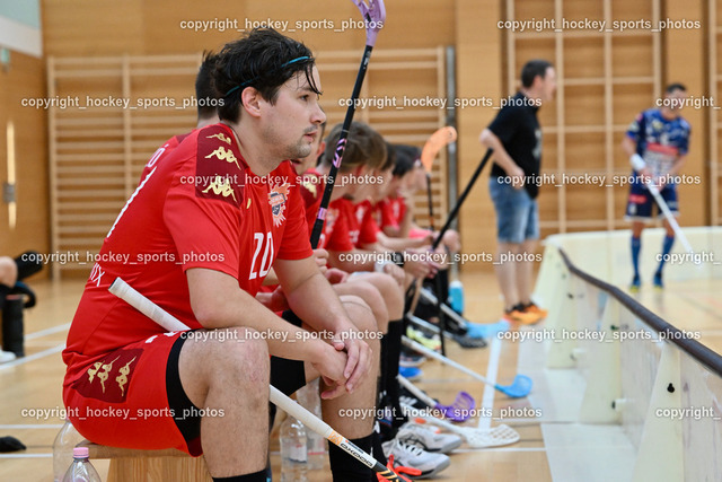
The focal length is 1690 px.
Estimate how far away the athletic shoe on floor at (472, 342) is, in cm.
1001.6
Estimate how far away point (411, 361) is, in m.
9.016
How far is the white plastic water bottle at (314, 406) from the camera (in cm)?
554.5
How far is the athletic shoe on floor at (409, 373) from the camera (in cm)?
806.6
